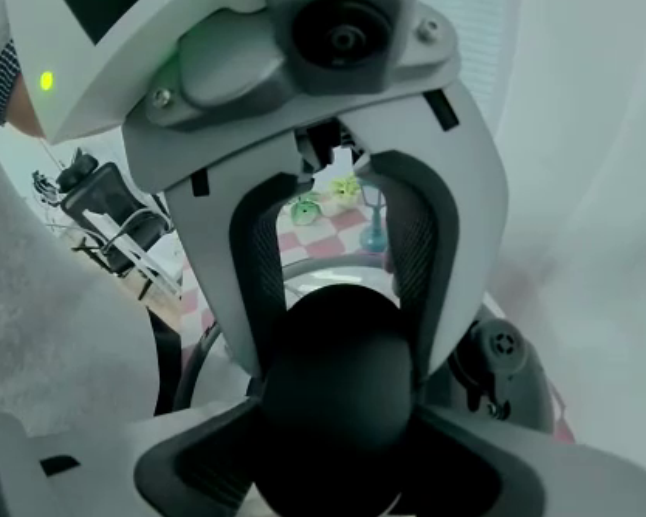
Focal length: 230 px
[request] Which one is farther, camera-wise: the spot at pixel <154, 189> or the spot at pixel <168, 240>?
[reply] the spot at pixel <168, 240>
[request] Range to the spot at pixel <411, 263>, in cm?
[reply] 10.6cm
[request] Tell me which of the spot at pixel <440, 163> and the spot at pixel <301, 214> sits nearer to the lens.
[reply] the spot at pixel <440, 163>
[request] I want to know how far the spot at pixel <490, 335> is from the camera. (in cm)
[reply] 10.2cm
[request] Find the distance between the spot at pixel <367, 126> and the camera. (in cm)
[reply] 7.3cm
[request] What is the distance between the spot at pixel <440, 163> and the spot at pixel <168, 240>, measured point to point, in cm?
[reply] 155.4cm
